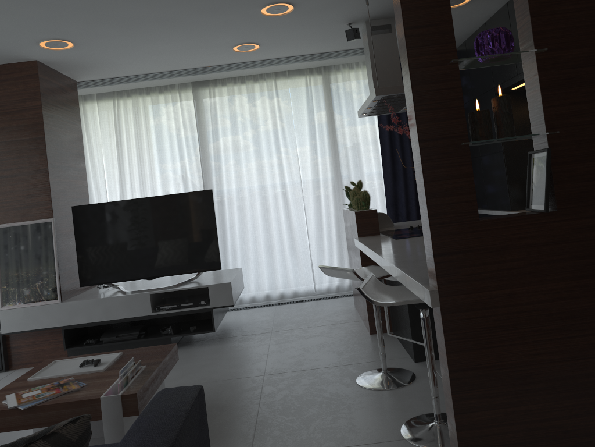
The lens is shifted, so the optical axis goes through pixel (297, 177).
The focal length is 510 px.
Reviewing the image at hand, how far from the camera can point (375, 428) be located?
96.1 inches

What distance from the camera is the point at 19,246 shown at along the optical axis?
4.28 metres

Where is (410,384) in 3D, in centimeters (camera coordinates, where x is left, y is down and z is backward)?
(-64, 118, -292)

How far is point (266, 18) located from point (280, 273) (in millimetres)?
2912

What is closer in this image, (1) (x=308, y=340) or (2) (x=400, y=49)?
(2) (x=400, y=49)

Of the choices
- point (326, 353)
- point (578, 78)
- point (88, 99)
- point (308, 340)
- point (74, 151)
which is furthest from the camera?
point (88, 99)

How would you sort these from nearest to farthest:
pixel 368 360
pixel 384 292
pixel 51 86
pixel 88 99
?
1. pixel 384 292
2. pixel 368 360
3. pixel 51 86
4. pixel 88 99

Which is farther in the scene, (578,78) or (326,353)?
(326,353)

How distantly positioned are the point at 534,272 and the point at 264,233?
13.8 ft

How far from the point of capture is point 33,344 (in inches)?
168

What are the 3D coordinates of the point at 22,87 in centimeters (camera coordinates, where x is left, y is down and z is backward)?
(233, -76, -434)

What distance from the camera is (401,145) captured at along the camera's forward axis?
5.77 metres

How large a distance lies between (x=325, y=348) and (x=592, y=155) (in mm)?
2533

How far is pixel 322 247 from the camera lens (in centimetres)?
574

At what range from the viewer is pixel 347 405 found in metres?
2.74

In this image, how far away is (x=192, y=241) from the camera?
4453mm

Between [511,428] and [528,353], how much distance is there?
265mm

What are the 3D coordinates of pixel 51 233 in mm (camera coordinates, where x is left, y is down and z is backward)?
(2056, 463, -4287)

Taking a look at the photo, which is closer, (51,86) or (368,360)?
(368,360)

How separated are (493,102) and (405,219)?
3.98 m

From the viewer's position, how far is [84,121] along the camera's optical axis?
19.1ft

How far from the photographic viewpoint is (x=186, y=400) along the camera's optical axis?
173cm

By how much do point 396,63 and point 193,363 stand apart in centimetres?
291
